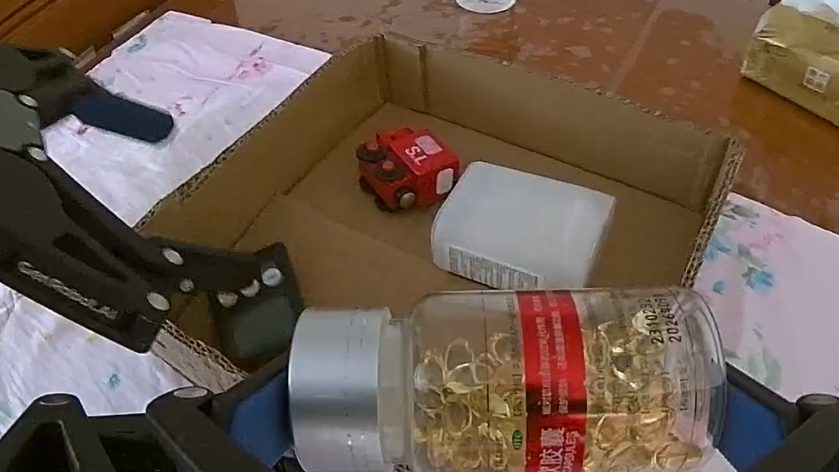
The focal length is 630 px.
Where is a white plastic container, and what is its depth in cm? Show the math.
Location: (508, 228)
Edge pixels: (439, 210), (597, 253)
Span in the image = √((597 − 439)² + (253 − 210)²) = 164 px
Real span ≈ 8.4 cm
Depth = focal length × real span / span in the image = 630 × 8.4 / 164 = 32.3 cm
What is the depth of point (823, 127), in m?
0.469
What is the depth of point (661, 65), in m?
0.514
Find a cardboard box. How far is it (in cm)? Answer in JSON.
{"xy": [288, 186], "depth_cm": 38.1}
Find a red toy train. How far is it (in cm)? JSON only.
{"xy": [410, 167], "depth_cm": 35.6}
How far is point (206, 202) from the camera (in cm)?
31.6
